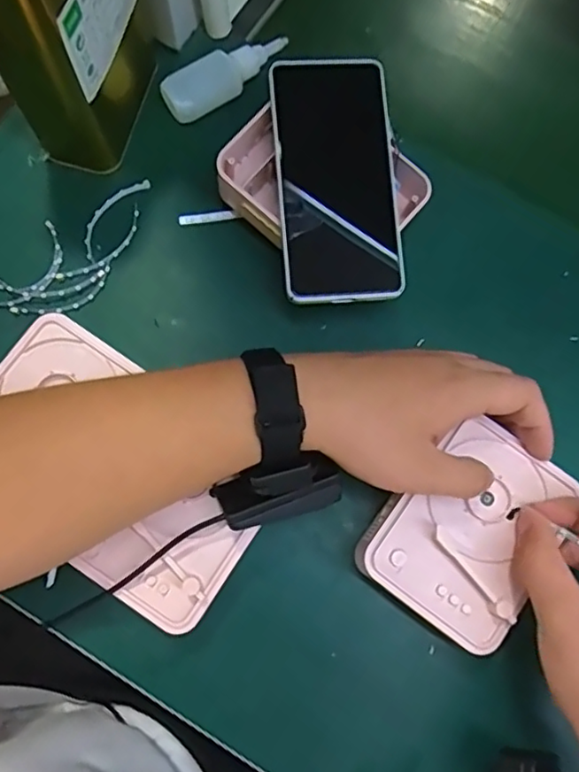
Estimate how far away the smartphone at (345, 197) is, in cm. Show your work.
Edge pixels: (327, 59), (347, 302)
True size parallel to the image plane ≈ 16.3 cm
Size in pixels = √((347 − 327)² + (302 − 59)²) = 244 px
Focal length ≈ 610 px
Distance from the camera = focal length × true size / size in pixels = 610 × 16.3 / 244 = 40.8 cm
